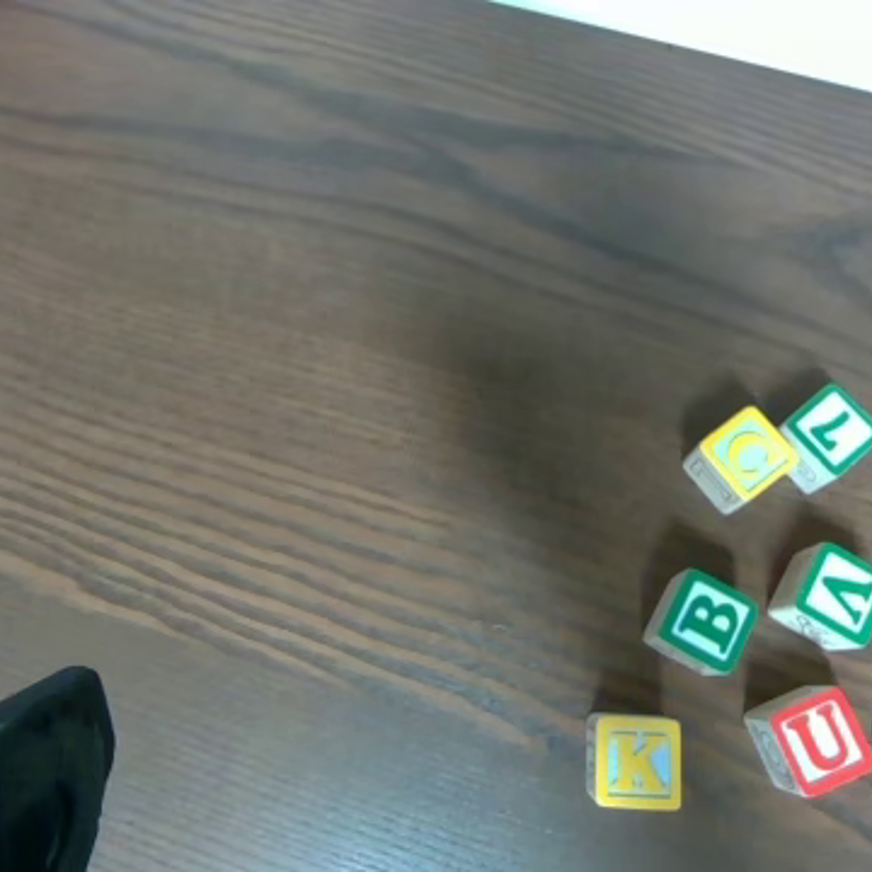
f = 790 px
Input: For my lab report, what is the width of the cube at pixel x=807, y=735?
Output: About 0.038 meters.
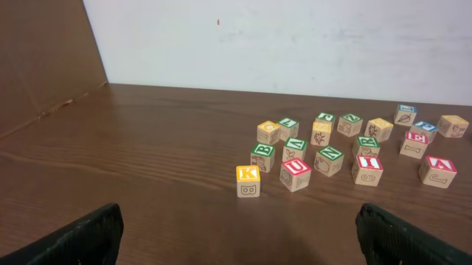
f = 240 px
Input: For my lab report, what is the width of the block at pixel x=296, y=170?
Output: About 0.044 meters.
